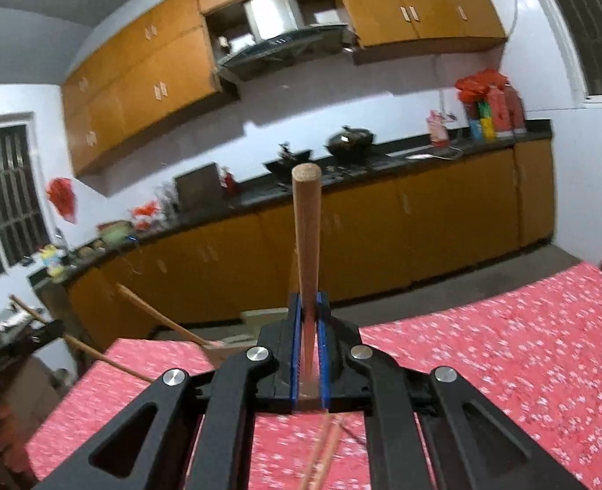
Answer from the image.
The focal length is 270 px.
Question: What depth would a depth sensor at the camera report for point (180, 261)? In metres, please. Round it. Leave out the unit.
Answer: 1.6

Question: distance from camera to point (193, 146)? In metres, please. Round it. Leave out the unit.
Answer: 2.0

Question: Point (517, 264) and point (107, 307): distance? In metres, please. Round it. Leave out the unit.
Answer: 2.7

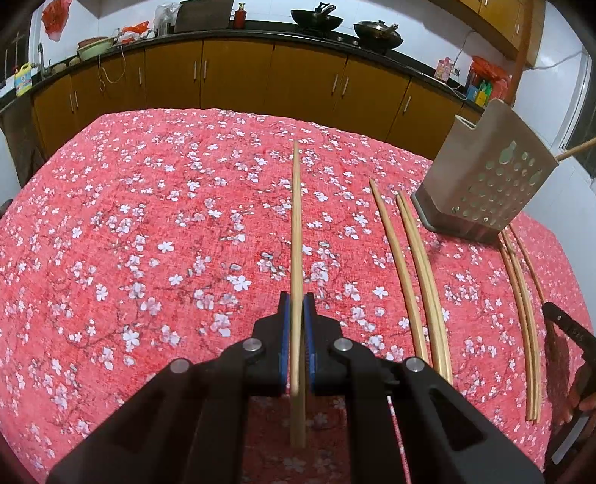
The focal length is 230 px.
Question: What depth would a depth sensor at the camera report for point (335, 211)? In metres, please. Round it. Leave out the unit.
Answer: 0.2

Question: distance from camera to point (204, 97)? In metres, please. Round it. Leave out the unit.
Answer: 1.1

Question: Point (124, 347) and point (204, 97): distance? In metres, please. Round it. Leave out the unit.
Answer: 1.4

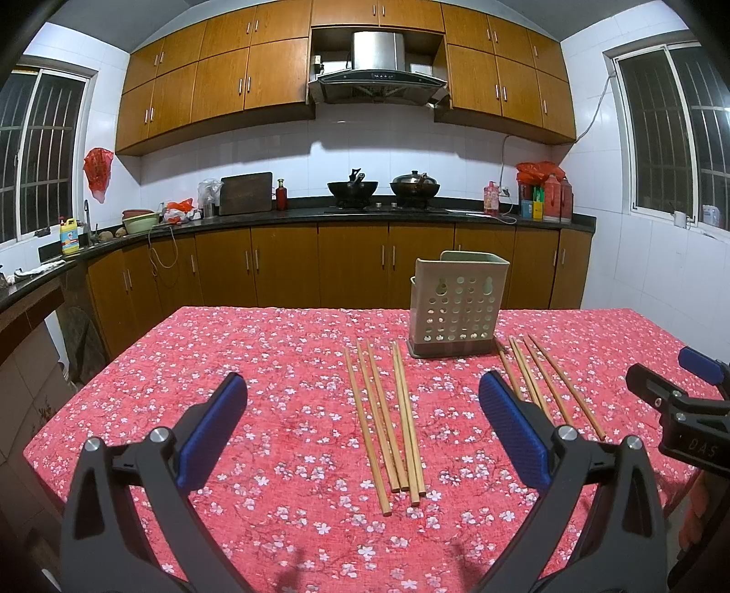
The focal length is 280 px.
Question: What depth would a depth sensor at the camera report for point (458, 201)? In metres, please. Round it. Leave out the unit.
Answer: 2.0

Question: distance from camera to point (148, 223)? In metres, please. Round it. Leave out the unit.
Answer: 1.6

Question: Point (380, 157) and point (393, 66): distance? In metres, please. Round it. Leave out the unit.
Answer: 0.7

